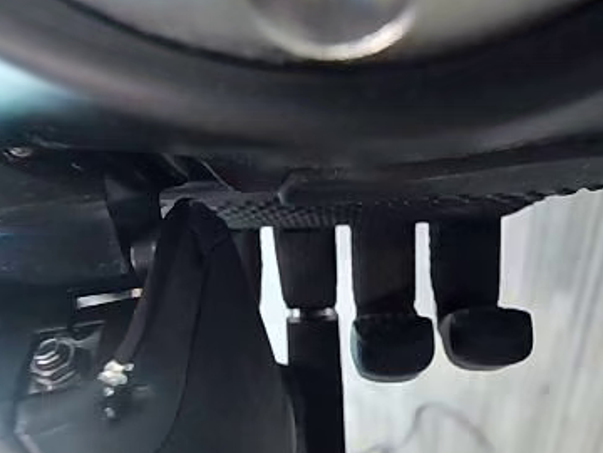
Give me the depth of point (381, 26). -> 0.049 meters
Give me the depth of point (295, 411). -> 0.129 meters
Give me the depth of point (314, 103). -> 0.053 meters
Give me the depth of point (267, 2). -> 0.047 meters
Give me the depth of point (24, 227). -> 0.055 meters
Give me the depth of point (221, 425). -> 0.061 meters
